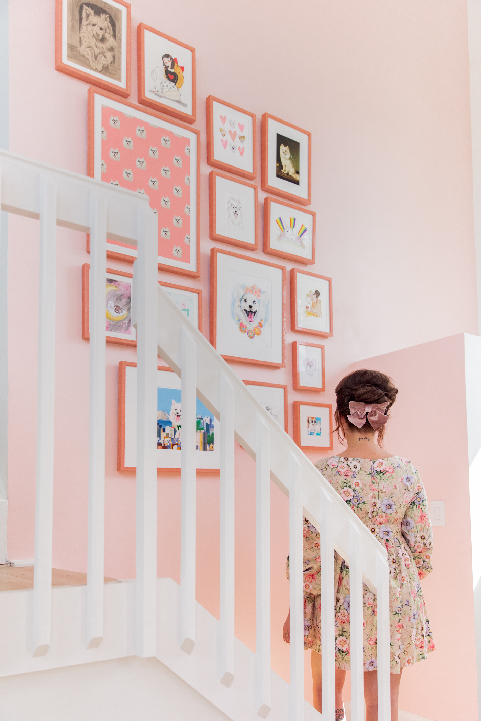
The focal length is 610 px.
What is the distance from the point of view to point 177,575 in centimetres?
211

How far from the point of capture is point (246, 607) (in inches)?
90.2

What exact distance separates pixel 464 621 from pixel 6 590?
1784mm

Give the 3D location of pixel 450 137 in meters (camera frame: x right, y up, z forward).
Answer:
(1.22, 1.30, 3.56)

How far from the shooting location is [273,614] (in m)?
2.36

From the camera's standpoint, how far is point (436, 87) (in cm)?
352

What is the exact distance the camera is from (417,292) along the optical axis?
322 centimetres

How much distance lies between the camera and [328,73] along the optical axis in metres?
2.97

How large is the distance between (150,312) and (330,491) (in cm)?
60

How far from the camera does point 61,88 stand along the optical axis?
2.06 m

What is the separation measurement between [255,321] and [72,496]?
1014 millimetres

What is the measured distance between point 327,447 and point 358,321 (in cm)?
65

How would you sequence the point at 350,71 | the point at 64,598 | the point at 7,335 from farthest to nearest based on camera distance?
the point at 350,71 > the point at 7,335 > the point at 64,598

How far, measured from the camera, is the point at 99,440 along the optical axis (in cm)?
109

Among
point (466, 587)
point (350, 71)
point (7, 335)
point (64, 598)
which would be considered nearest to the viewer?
point (64, 598)

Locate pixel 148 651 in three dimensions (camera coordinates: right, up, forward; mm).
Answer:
(-165, -523, 1104)

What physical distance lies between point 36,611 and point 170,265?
57.9 inches

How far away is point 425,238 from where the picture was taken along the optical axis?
332 cm

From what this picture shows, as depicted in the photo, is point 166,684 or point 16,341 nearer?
point 166,684

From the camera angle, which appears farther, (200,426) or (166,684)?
(200,426)

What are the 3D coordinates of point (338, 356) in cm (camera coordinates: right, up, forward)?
(45, 2, 282)

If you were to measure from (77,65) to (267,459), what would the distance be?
61.7 inches

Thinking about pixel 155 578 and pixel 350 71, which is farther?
pixel 350 71
